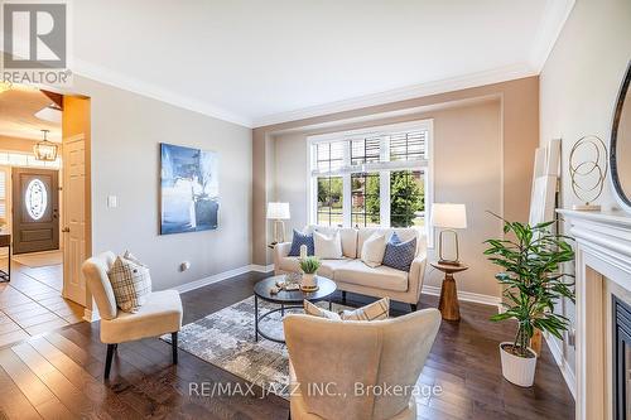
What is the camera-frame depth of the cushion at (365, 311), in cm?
140.6
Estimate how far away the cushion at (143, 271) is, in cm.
252.7
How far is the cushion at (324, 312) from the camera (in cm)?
137.5
